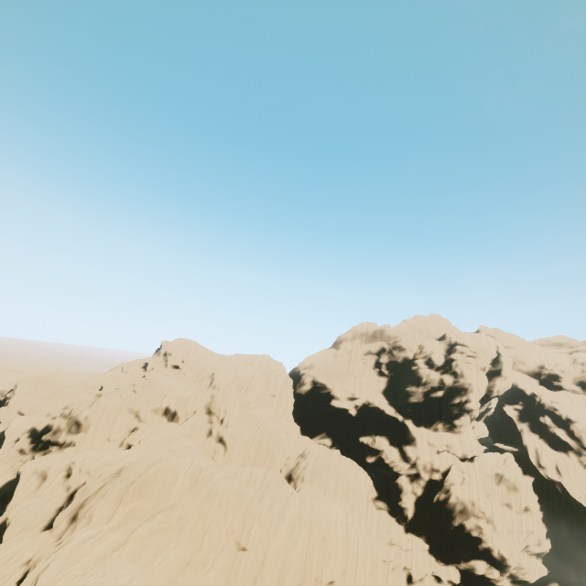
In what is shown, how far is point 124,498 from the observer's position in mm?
25391

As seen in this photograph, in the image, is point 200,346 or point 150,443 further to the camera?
point 200,346

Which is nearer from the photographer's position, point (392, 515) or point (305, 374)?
point (392, 515)

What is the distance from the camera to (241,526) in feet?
100

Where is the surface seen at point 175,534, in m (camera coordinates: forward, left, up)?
(26.09, 10.48, -21.49)

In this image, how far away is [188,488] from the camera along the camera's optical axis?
30.9 metres

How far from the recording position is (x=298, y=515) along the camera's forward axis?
3447 centimetres

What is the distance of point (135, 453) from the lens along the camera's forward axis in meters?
35.6

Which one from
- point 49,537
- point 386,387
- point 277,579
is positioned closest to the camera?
point 49,537

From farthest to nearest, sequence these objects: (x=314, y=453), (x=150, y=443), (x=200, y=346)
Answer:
(x=200, y=346)
(x=314, y=453)
(x=150, y=443)

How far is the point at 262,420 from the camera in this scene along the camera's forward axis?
158 ft

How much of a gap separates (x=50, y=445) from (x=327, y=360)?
49682 millimetres

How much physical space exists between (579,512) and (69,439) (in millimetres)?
77175

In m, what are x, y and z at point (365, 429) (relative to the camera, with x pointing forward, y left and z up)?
(55.78, -13.86, -26.06)

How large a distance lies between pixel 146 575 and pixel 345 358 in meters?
51.6

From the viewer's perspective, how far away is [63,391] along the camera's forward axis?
60031 mm

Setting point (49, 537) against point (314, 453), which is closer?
point (49, 537)

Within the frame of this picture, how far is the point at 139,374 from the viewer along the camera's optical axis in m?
57.0

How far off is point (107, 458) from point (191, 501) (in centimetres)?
1204

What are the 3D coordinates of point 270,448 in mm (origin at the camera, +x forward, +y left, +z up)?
(44281, 3390, -23455)

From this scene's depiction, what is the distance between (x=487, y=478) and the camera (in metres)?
45.7

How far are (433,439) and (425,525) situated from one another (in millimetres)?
12336

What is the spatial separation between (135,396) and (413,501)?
45.8 metres
